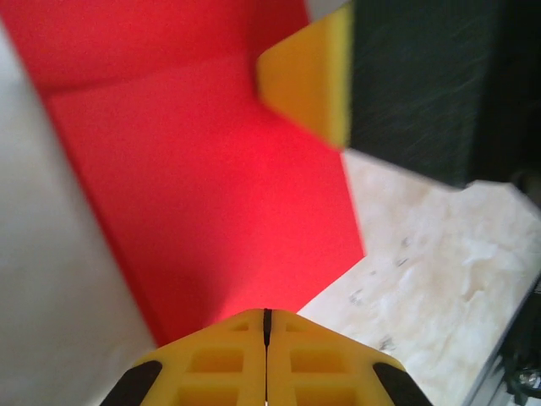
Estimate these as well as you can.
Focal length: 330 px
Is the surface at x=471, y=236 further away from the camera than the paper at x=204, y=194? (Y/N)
Y
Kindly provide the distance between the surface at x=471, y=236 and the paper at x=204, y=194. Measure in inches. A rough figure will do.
8in
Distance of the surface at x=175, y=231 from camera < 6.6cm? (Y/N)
N
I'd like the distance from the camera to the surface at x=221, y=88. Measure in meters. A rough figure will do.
0.11m
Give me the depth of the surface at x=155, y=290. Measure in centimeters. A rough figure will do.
10cm
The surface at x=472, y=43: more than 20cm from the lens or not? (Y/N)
N
